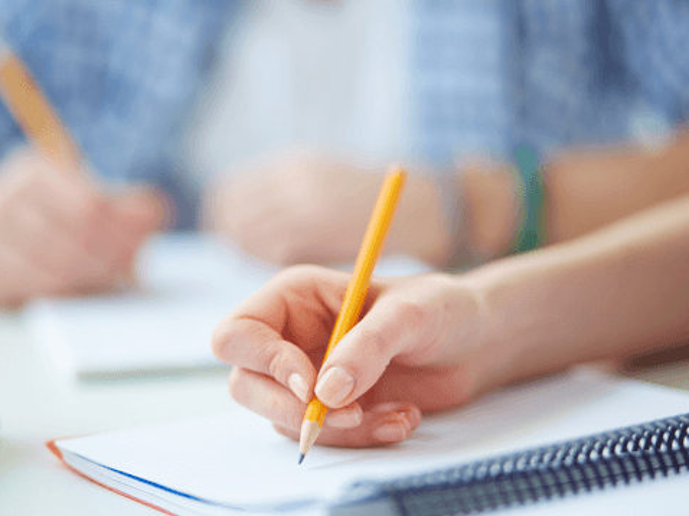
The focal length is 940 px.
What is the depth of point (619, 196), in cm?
62.2
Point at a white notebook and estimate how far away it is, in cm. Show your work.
Pixel: (160, 309)
Endpoints: (42, 346), (423, 265)
Size in pixels = sqrt((423 - 42)**2 + (346 - 265)**2) = 390 px
Actual size ~ 19.8 cm
Depth = focal length * actual size / size in pixels = 940 * 19.8 / 390 = 47.7 cm
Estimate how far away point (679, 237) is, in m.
0.40
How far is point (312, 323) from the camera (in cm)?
31.9
